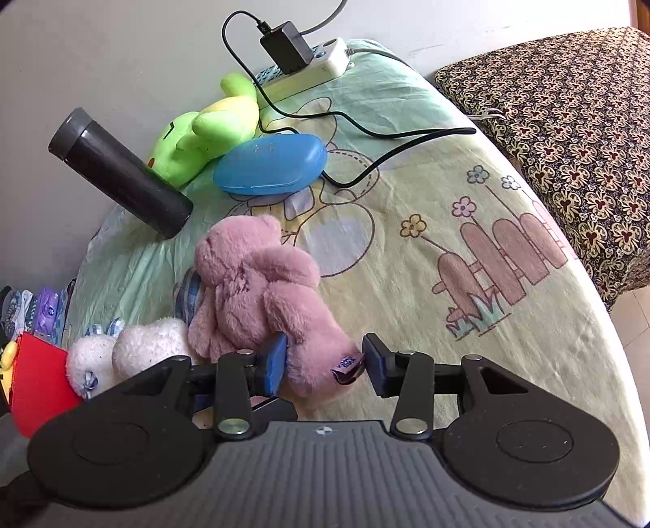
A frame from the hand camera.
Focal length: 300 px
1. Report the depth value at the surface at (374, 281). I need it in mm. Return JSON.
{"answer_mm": 193}
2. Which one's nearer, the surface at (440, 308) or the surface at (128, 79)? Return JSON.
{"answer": "surface at (440, 308)"}
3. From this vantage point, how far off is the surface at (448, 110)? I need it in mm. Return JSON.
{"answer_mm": 241}
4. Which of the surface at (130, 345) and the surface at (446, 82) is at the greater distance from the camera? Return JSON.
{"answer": "surface at (446, 82)"}
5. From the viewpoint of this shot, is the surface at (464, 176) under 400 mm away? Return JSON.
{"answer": true}
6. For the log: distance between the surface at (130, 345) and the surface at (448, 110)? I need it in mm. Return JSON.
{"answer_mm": 329}
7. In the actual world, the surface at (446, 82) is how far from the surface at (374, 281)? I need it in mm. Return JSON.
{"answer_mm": 476}
